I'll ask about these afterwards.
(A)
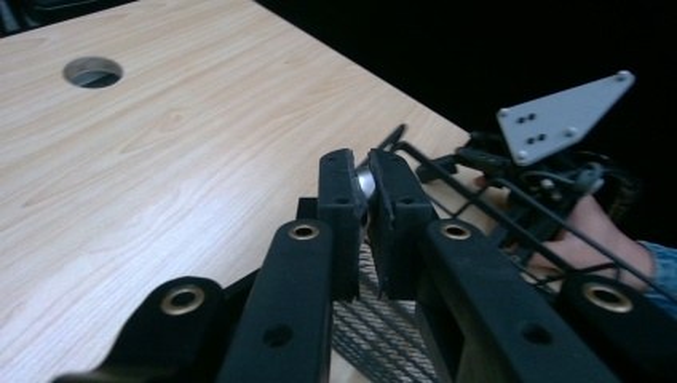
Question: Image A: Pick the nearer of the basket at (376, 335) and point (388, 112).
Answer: the basket at (376, 335)

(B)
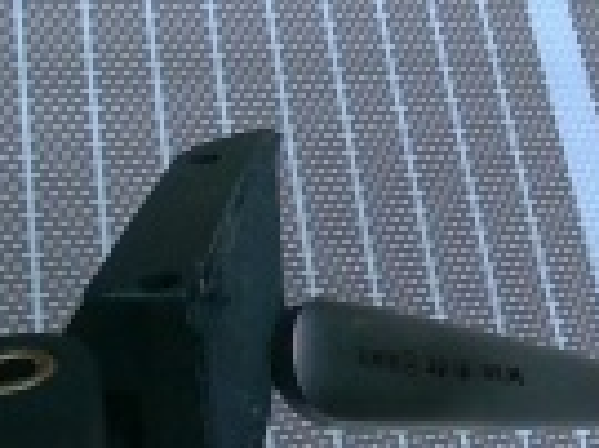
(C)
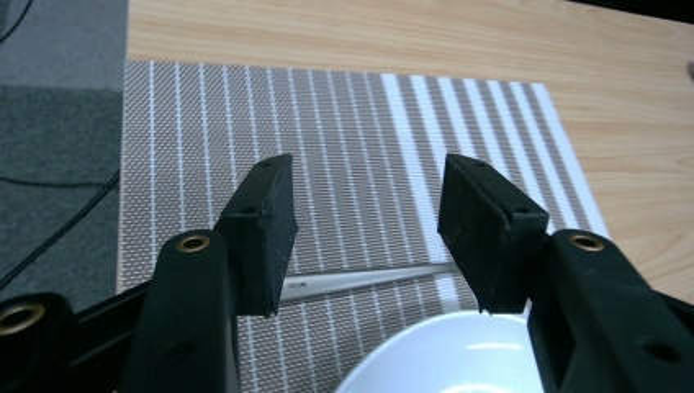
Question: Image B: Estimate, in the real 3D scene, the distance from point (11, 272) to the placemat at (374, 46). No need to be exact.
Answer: 9 cm

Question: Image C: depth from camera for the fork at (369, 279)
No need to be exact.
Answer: 19 cm

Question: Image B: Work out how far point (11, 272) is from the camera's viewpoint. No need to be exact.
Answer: 19 cm

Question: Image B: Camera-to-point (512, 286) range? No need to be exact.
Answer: 20 cm

